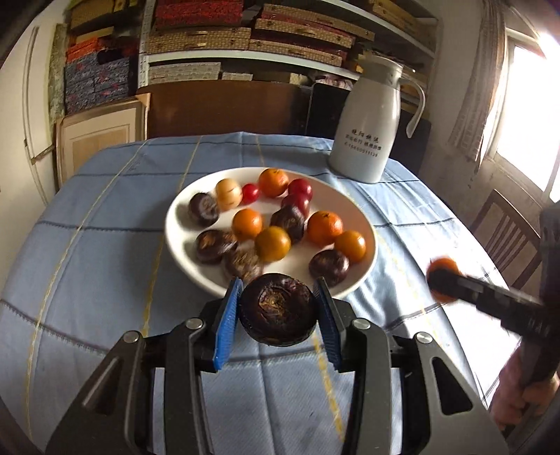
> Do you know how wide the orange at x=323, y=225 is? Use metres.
around 0.039 metres
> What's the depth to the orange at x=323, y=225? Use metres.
around 0.245 metres
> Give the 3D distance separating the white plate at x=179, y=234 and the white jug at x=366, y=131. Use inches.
around 15.9 inches
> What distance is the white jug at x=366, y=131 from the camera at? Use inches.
around 15.5 inches
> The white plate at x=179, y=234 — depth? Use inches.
around 8.7 inches
